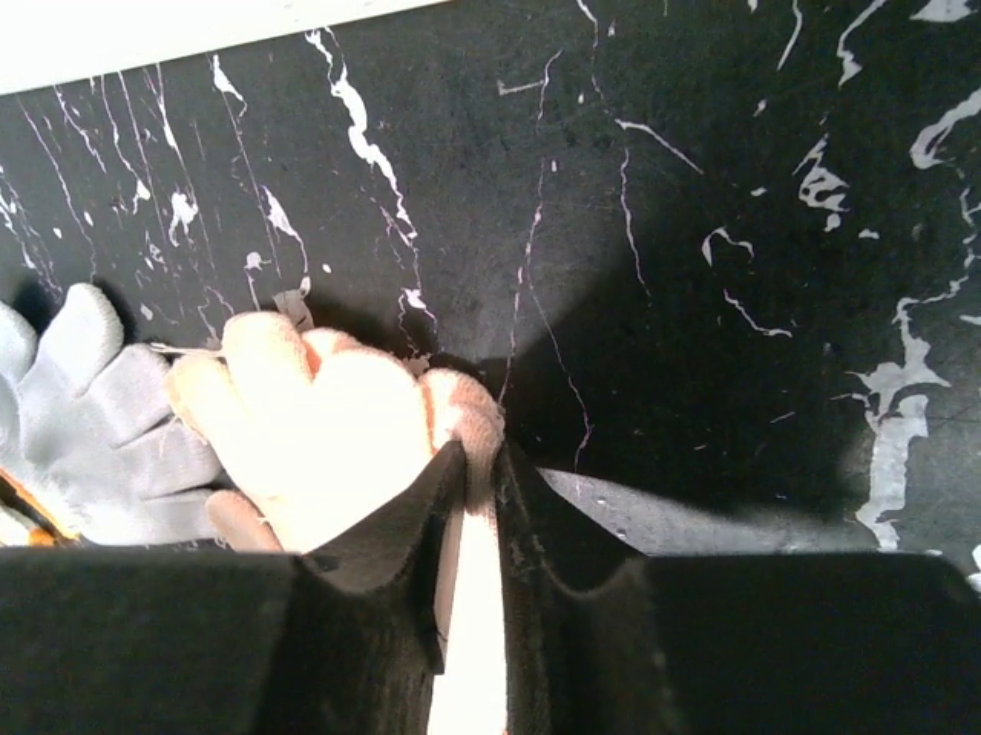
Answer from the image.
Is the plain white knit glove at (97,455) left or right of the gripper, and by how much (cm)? Left: 18.3 cm.
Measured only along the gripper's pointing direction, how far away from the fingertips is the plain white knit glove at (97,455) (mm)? 70 mm.
